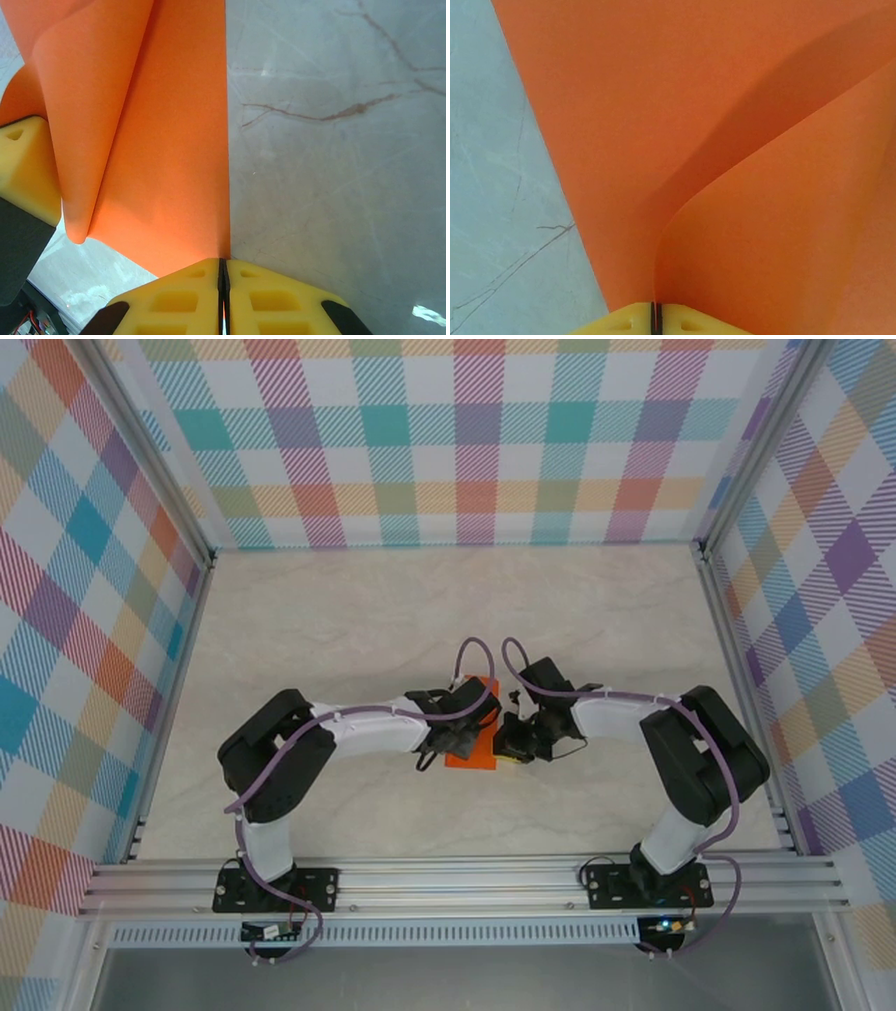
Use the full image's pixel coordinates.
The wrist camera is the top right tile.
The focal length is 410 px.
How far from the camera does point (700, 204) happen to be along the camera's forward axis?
0.322 feet

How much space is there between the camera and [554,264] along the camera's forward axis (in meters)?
0.10

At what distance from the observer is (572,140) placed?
10.1 cm

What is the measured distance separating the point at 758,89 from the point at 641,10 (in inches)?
1.35

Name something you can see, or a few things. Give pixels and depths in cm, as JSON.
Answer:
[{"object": "paper", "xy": [691, 79], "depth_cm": 9.9}]

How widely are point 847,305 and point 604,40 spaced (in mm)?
86

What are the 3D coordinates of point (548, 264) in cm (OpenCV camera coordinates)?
(-3.1, 2.5, 10.1)

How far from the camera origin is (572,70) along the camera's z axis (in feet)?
0.33

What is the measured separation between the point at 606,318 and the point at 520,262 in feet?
0.11

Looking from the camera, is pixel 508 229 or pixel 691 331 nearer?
pixel 691 331

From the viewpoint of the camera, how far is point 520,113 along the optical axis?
10.2 cm

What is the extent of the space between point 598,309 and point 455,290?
38mm

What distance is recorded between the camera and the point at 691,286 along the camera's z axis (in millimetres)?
99

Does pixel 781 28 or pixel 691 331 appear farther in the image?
pixel 781 28

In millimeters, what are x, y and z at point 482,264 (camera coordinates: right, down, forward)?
(-49, 25, 102)

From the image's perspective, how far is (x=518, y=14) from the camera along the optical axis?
0.333ft

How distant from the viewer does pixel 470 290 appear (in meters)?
0.10
